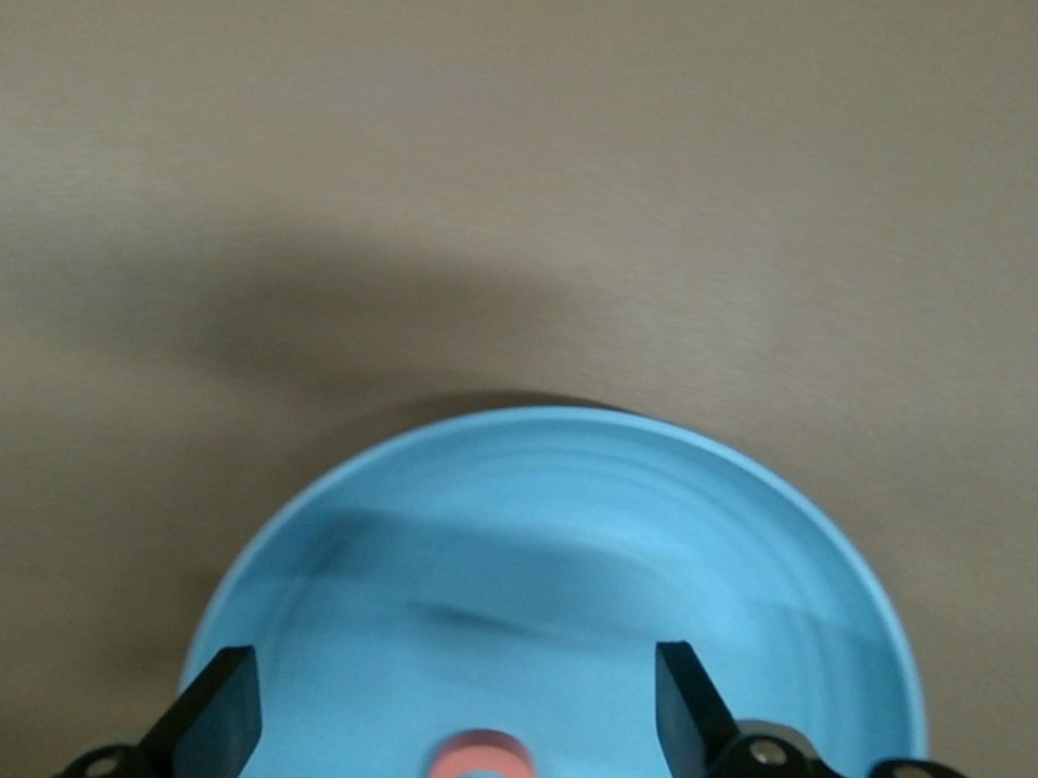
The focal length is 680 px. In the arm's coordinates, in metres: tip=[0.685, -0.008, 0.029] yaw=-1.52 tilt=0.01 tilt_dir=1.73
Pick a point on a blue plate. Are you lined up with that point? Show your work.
Blue plate: pixel (489, 571)
Spot straight below the gripper: (465, 600)
Gap right in the picture ≈ 0.006 m
Gap up in the picture ≈ 0.009 m
Picture right, in the arm's axes = (cos(yaw), sin(yaw)) = (cos(-1.52), sin(-1.52)) = (0.051, -0.999)
Picture up, in the arm's axes = (-sin(yaw), cos(yaw)) = (0.999, 0.051)
Move = gap right × picture right + gap up × picture up = 0.006 × (0.051, -0.999) + 0.009 × (0.999, 0.051) = (0.009, -0.006) m
New position = tip + move = (0.685, -0.008) + (0.009, -0.006) = (0.694, -0.014) m
Distance to move = √(0.009² + (-0.006)²) = 0.011 m
Lined up (within 0.02 m)? 0.011 < 0.02, so yes
